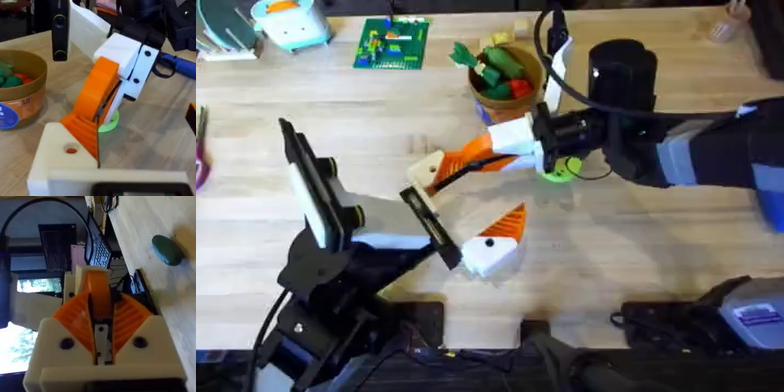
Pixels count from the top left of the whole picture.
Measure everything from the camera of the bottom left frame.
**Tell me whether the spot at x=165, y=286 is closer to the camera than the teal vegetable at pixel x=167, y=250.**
no

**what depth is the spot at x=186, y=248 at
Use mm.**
316 mm

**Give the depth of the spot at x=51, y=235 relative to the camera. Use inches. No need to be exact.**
95 in

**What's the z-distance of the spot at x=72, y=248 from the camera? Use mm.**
2364 mm

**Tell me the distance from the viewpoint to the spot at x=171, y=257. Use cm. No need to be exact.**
31 cm

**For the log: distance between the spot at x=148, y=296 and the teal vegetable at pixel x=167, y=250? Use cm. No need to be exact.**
15 cm

